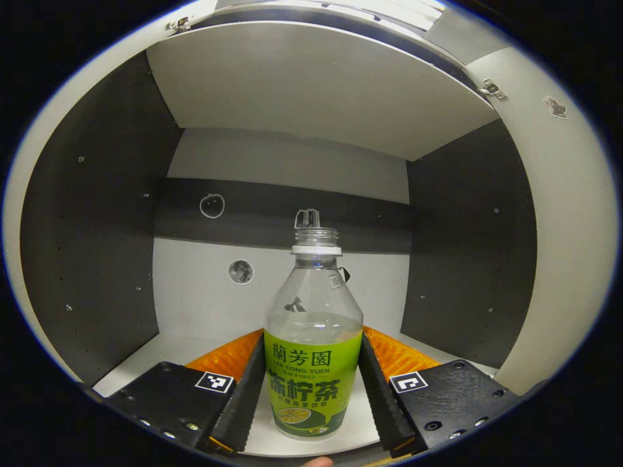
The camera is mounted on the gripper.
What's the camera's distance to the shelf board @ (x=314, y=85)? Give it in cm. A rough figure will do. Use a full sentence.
From the lens, the shelf board @ (x=314, y=85) is about 21 centimeters away.
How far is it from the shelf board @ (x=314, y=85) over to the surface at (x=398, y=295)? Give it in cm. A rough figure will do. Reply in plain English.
Straight-line distance, the shelf board @ (x=314, y=85) to the surface at (x=398, y=295): 44 centimeters.
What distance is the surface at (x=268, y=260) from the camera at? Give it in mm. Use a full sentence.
In camera coordinates, the surface at (x=268, y=260) has a depth of 319 millimeters.
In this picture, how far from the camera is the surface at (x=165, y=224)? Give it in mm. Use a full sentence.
Measured from the camera, the surface at (x=165, y=224) is 277 millimeters away.
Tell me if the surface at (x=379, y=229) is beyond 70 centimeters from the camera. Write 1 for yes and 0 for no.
0
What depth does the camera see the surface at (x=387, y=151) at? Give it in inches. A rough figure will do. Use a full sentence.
The distance from the camera to the surface at (x=387, y=151) is 15 inches.
